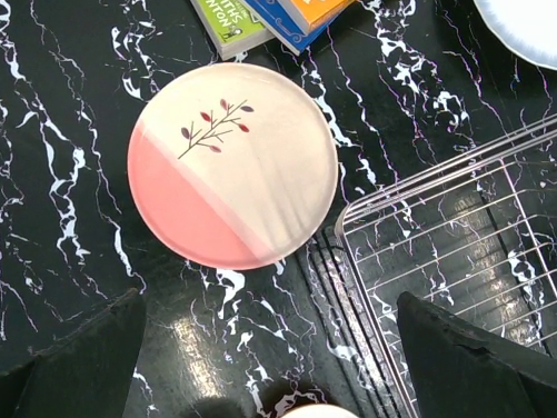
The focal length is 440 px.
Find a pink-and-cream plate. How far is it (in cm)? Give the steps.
Location: (232, 181)
Edge pixels: (159, 93), (306, 240)
Size in pixels = sqrt((306 - 159)**2 + (240 - 93)**2) = 208 px
Real size ~ 20.8 cm
Depth = focal length * real size / size in pixels = 440 * 20.8 / 208 = 44.0 cm
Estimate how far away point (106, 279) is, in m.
0.429
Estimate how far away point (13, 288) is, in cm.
41.9
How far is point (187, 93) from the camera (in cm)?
43.7
